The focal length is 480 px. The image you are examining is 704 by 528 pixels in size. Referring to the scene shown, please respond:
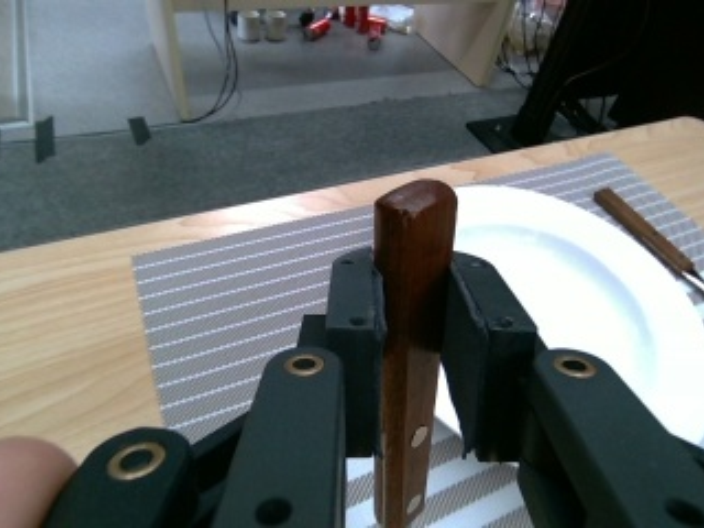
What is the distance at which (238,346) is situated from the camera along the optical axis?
284 mm

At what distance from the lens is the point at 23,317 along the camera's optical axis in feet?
0.930

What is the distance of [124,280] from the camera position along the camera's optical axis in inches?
12.17

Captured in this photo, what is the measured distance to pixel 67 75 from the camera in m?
1.661

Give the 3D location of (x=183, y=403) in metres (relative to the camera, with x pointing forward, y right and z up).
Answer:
(0.259, -0.090, -0.075)

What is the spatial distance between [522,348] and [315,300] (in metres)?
0.244

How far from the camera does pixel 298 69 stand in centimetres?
185.7

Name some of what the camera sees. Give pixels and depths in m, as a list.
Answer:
- wooden-handled knife [408, 331]: 0.098 m

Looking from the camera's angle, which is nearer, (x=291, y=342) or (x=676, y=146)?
(x=291, y=342)

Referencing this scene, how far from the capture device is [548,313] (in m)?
0.319

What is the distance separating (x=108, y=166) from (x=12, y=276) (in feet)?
3.955

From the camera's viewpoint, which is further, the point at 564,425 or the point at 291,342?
the point at 291,342

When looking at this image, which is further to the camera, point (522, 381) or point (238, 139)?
point (238, 139)

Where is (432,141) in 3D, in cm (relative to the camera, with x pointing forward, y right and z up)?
(162.9, 27.6, 41.8)

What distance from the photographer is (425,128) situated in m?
1.681

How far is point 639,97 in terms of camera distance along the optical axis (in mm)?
1360

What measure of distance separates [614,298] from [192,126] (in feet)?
4.843

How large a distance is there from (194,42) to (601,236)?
77.60 inches
